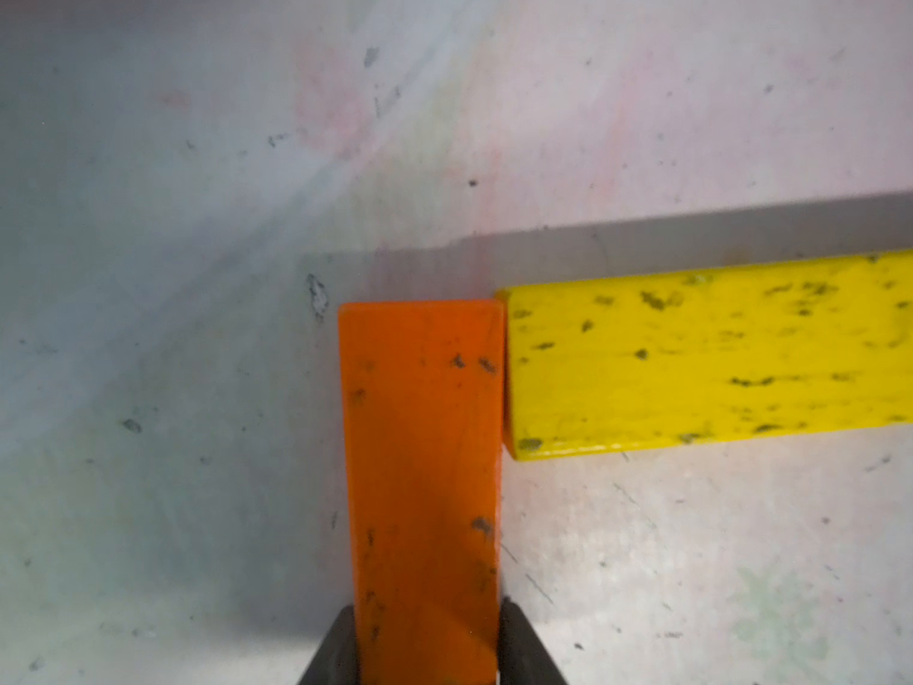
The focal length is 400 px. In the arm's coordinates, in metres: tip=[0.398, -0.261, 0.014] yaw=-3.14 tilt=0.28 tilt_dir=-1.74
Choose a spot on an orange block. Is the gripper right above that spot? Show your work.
Orange block: pixel (440, 565)
Going straight down, the gripper lands at: (430, 609)
Error right in the image ≈ 0.001 m
Error up in the image ≈ 0.022 m
Image right, in the arm's axes = (cos(yaw), sin(yaw)) = (cos(-3.14), sin(-3.14)) = (-1.000, -0.002)
Image up, in the arm's axes = (-sin(yaw), cos(yaw)) = (0.002, -1.000)
Move = error right × image right + error up × image up = 0.001 × (-1.000, -0.002) + 0.022 × (0.002, -1.000) = (-0.001, -0.022) m
New position = tip + move = (0.398, -0.261) + (-0.001, -0.022) = (0.397, -0.283) m
Length of the move = √((-0.001)² + (-0.022)²) = 0.022 m
Lined up (within 0.02 m)? 0.022 ≥ 0.02, so no
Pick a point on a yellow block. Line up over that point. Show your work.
Yellow block: pixel (854, 342)
Going straight down, the gripper lands at: (430, 609)
Error right in the image ≈ 0.073 m
Error up in the image ≈ 0.060 m
Image right, in the arm's axes = (cos(yaw), sin(yaw)) = (cos(-3.14), sin(-3.14)) = (-1.000, -0.002)
Image up, in the arm's axes = (-sin(yaw), cos(yaw)) = (0.002, -1.000)
Move = error right × image right + error up × image up = 0.073 × (-1.000, -0.002) + 0.060 × (0.002, -1.000) = (-0.073, -0.060) m
New position = tip + move = (0.398, -0.261) + (-0.073, -0.060) = (0.325, -0.321) m
Length of the move = √((-0.073)² + (-0.060)²) = 0.094 m
Lined up before the move (within 0.02 m)? 0.094 ≥ 0.02, so no
